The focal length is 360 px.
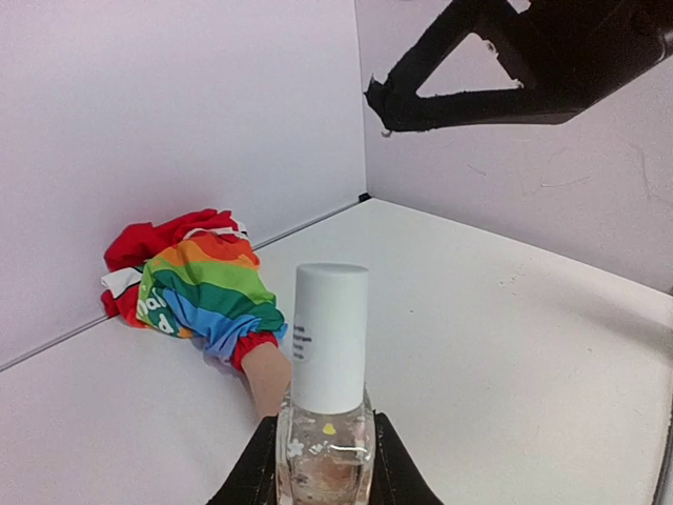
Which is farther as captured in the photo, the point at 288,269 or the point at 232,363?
the point at 288,269

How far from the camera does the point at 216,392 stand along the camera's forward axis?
14.64 inches

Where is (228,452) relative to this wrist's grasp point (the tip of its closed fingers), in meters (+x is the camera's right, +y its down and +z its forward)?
(-0.096, 0.149, 0.206)

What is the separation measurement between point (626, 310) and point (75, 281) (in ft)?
2.859

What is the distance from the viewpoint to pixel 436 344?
0.412 m

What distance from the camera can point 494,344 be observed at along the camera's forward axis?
1.301 feet

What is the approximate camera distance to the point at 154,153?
53.6 centimetres

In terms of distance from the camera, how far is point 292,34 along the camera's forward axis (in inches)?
25.15

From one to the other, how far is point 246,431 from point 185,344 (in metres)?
0.175

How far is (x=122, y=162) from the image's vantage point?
1.650 feet

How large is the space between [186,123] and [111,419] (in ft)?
1.543

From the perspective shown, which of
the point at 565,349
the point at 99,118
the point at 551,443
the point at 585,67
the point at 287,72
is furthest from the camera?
the point at 287,72

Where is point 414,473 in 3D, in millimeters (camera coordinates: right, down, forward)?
(18, 48, 63)

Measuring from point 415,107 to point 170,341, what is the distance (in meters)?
0.459

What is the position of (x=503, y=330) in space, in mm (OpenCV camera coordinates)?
(226, 109, 415)

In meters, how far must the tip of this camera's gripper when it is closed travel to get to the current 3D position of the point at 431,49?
0.126

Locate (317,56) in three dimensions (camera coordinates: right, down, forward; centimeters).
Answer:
(-2.2, -40.6, 69.5)

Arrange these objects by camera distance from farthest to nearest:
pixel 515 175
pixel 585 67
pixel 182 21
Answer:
pixel 515 175
pixel 182 21
pixel 585 67

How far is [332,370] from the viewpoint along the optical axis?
0.073 metres

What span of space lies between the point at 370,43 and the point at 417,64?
2.457 ft

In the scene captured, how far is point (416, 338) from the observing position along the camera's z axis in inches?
16.76

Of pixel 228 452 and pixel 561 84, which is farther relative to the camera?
pixel 228 452

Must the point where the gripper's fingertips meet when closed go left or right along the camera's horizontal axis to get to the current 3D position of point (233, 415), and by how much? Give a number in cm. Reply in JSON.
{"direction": "left", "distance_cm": 10.0}

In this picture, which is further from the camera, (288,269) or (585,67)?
(288,269)

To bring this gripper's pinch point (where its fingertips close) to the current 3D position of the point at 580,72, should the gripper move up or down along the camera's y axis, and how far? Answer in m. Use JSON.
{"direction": "up", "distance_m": 0.114}

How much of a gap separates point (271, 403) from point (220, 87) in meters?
0.524

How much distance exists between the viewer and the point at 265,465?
66 millimetres
